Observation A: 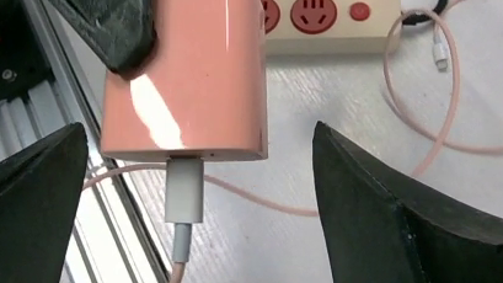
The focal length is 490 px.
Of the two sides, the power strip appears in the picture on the right.
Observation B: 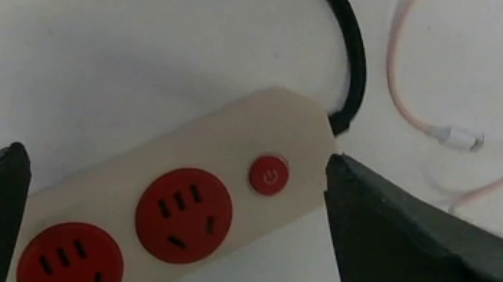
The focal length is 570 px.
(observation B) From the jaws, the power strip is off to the left as seen in the photo.
